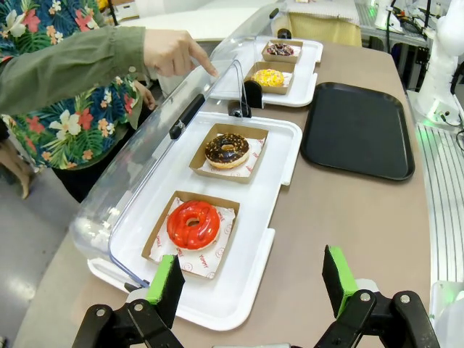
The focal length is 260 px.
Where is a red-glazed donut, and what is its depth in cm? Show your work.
Pixel: (196, 237)
Edges: (167, 225), (219, 225)
Span in the image = 219 - 167 = 52 px
Actual span: about 8.8 cm
Distance from the camera = focal length * actual span / span in the image = 260 * 8.8 / 52 = 44.0 cm
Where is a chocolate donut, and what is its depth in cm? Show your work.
Pixel: (228, 150)
Edges: (207, 157), (248, 145)
Span in the image = sqrt((248 - 207)^2 + (157 - 145)^2) = 43 px
Actual span: about 9.2 cm
Distance from the camera = focal length * actual span / span in the image = 260 * 9.2 / 43 = 55.6 cm
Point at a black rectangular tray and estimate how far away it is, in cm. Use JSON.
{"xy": [355, 130], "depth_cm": 58.7}
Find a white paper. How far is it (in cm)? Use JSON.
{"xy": [201, 262], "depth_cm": 41.9}
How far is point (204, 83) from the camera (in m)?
0.422
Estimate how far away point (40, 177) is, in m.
1.818
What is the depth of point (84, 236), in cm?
28.9
